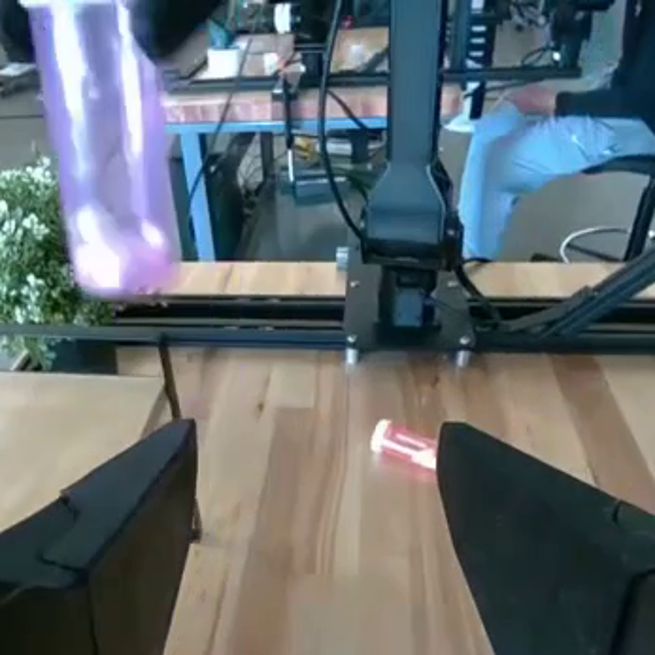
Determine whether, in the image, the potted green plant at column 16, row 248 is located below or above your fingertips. above
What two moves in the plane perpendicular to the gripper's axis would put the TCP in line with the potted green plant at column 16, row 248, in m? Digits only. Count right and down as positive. -0.206, 0.033
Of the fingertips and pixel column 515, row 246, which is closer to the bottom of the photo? the fingertips
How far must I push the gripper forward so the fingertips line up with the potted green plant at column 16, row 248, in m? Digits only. 0.361
